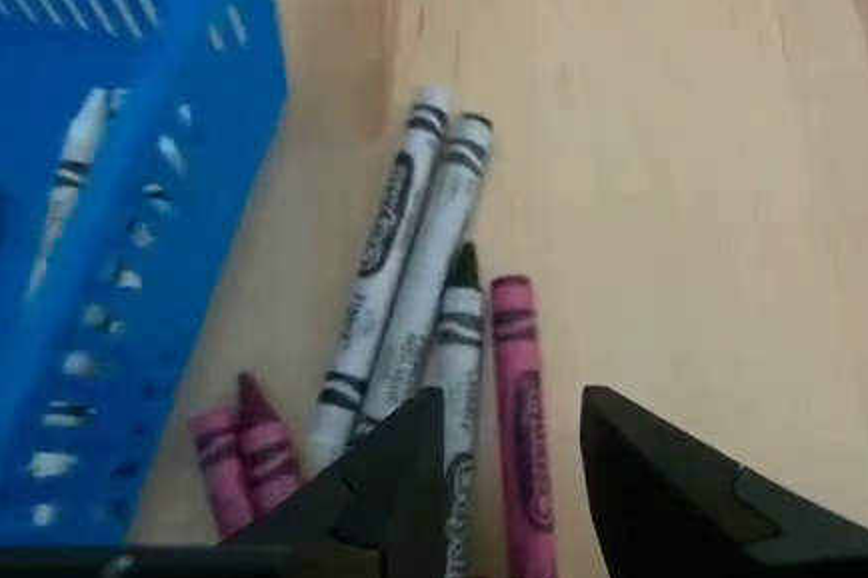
* **remaining stroke from the fingertips to the pink-red crayon (mm):** 9
* **shift to point the gripper at the pink-red crayon (mm):** 2 to the right; 8 down
